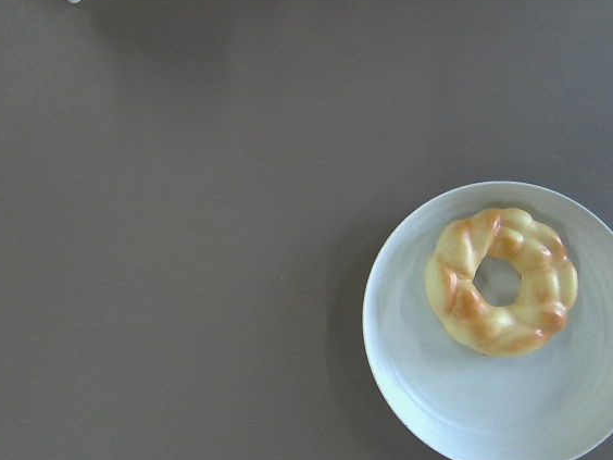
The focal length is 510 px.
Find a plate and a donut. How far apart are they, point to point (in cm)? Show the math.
Plate: pixel (529, 412), depth ≈ 35.6 cm
Donut: pixel (512, 330), depth ≈ 34.1 cm
Difference across the image ≈ 6.5 cm
Depth difference = 35.6 − 34.1 = 1.5 cm
Distance = √(difference across the image² + depth difference²) = √(6.5² + 1.5²) = 6.7 cm
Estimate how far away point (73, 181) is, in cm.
38.0
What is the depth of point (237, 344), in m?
0.366
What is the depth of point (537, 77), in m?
0.391
